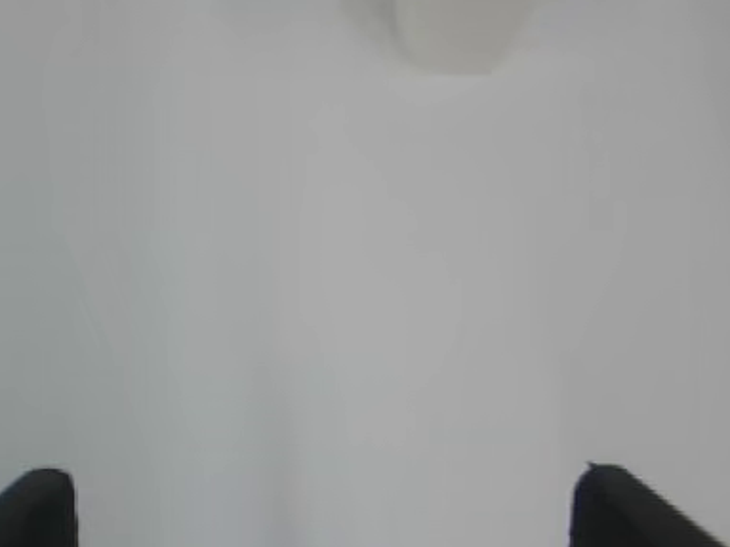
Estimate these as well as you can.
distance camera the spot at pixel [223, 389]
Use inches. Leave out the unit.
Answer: 14.0
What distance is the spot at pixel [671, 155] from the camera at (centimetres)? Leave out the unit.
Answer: 40.1
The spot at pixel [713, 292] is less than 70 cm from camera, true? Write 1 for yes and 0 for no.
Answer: 1
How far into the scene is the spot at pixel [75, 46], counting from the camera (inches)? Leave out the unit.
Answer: 16.0
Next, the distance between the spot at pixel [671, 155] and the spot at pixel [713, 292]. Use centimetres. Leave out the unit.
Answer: 6.1
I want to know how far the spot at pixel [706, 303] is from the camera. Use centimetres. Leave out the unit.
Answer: 37.7
